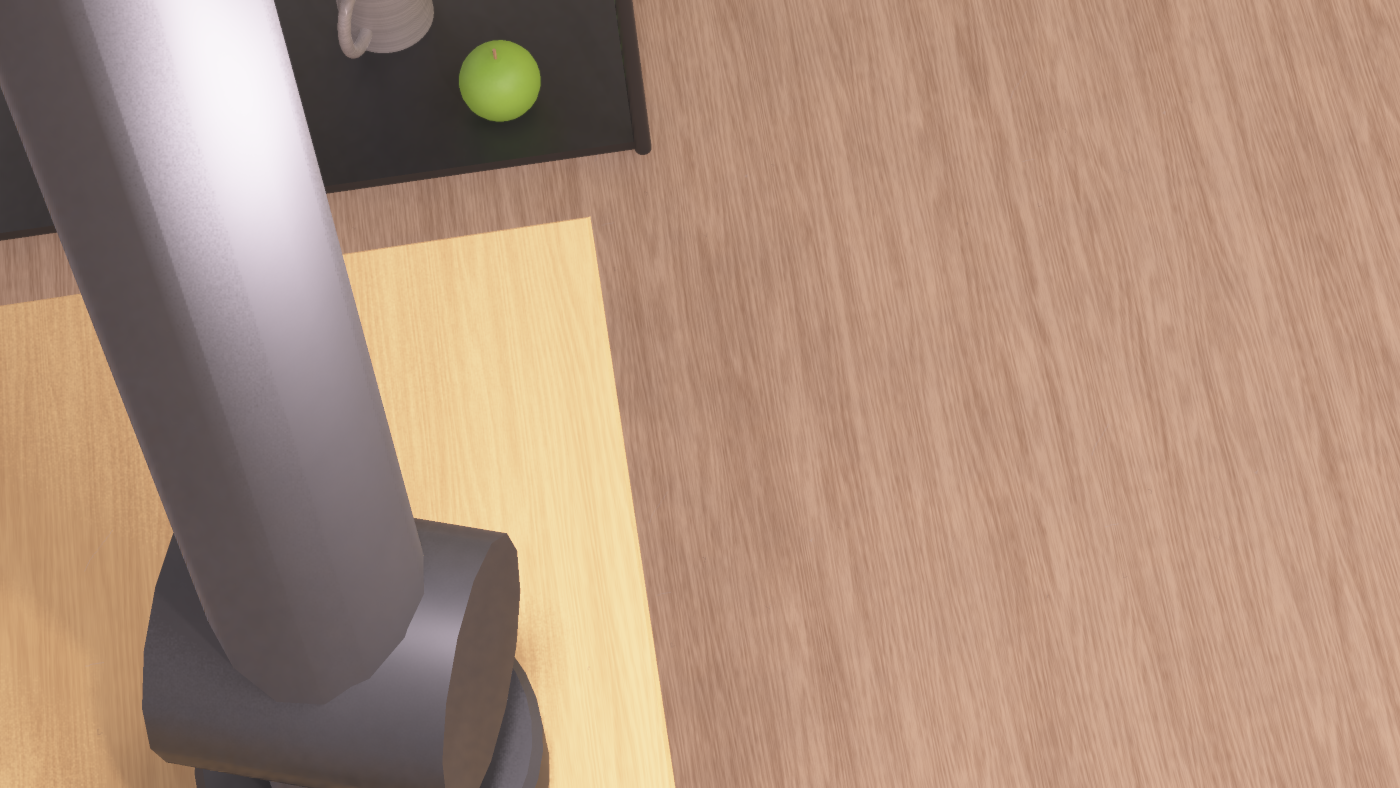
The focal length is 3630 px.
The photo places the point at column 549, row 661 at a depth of 1.52m.
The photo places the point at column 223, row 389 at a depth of 1.15m.
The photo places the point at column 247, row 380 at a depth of 1.15m.
